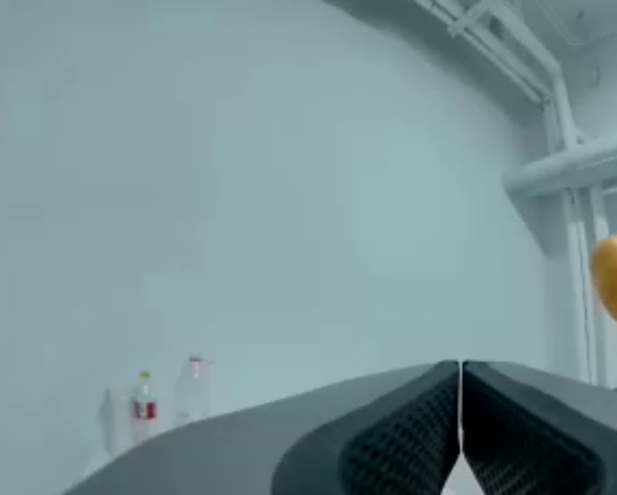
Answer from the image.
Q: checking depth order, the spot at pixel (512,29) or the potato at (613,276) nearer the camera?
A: the potato at (613,276)
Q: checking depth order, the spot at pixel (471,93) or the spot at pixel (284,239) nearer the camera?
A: the spot at pixel (284,239)
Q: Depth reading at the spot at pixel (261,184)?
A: 127 cm
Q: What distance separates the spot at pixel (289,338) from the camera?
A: 122 cm
